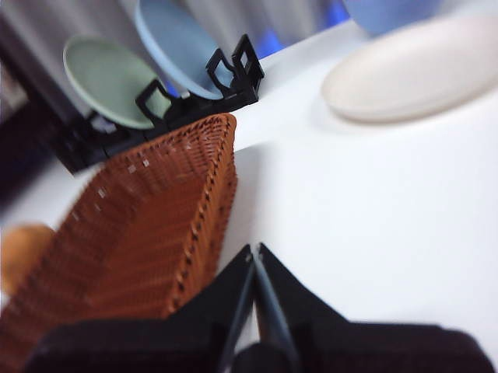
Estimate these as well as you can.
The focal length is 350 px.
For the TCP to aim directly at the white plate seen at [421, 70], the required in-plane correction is 7.5 inches right and 1.9 inches up.
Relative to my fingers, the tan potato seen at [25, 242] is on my left.
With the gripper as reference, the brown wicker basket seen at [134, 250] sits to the left.
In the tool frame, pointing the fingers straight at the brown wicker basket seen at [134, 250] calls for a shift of 5.0 inches left and 5.0 inches down.
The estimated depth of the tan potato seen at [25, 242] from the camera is 15.0 inches.
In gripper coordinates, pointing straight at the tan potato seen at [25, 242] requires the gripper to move down.
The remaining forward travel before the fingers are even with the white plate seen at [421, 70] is 12.1 inches.
